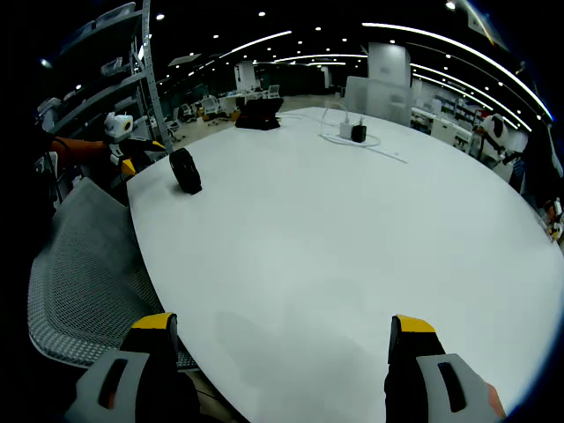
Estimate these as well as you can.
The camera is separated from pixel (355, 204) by 28.5 cm.
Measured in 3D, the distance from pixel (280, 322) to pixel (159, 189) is 43.4 cm.
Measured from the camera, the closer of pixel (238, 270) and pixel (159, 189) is pixel (238, 270).
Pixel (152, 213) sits 31.8 cm from the camera.
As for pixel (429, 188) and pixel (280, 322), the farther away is pixel (429, 188).
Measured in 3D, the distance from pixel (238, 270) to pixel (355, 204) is 20.5 cm.
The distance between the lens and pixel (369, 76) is 337.5 cm.
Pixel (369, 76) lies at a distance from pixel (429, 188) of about 527.8 cm.
